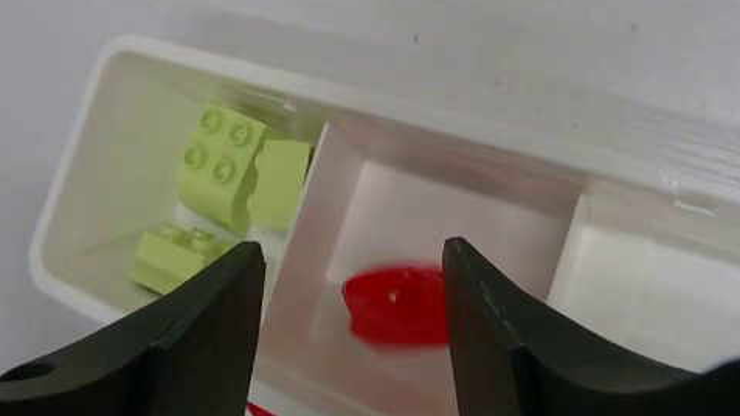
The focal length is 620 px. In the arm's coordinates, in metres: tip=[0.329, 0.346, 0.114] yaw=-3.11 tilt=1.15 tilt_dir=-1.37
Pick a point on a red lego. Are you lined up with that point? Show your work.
Red lego: at (396, 306)
Where the gripper would land, going straight down: (446, 277)
Gap right in the image ≈ -0.013 m
Gap up in the image ≈ -0.010 m
Image right, in the arm's axes = (cos(yaw), sin(yaw)) = (cos(-3.11), sin(-3.11)) = (-1.000, -0.032)
Image up, in the arm's axes = (-sin(yaw), cos(yaw)) = (0.032, -1.000)
Move = gap right · image right + gap up · image up = -0.013 · (-1.000, -0.032) + (-0.010) · (0.032, -1.000) = (0.013, 0.010) m
Target = tip + move = (0.329, 0.346) + (0.013, 0.010) = (0.342, 0.356) m
Length of the move = √(0.013² + 0.010²) = 0.016 m
Lined up (within 0.02 m)? 0.016 < 0.02, so yes
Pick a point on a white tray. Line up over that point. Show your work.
White tray: at (109, 169)
Where the gripper would land, going straight down: (446, 277)
Gap right in the image ≈ -0.119 m
Gap up in the image ≈ 0.043 m
Image right, in the arm's axes = (cos(yaw), sin(yaw)) = (cos(-3.11), sin(-3.11)) = (-1.000, -0.032)
Image up, in the arm's axes = (-sin(yaw), cos(yaw)) = (0.032, -1.000)
Move = gap right · image right + gap up · image up = -0.119 · (-1.000, -0.032) + 0.043 · (0.032, -1.000) = (0.120, -0.039) m
Target = tip + move = (0.329, 0.346) + (0.120, -0.039) = (0.449, 0.307) m
Length of the move = √(0.120² + (-0.039)²) = 0.126 m
Lined up to begin with (within 0.02 m)? 0.126 ≥ 0.02, so no
